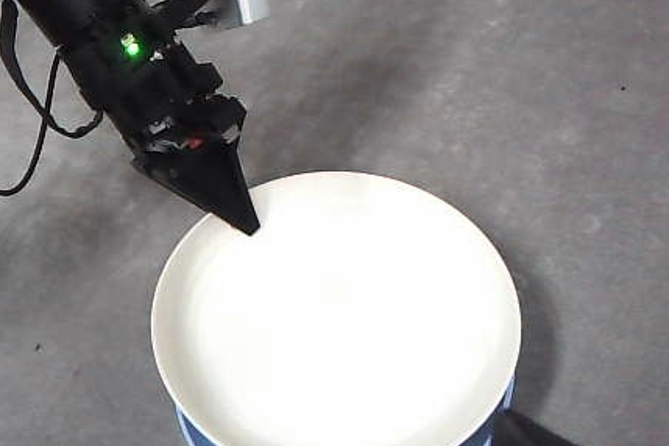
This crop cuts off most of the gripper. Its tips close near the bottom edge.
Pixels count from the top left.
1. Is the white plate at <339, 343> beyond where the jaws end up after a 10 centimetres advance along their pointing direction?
yes
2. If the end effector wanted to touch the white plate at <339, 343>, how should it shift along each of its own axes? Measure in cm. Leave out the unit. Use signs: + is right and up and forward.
6.3, -12.2, 26.6
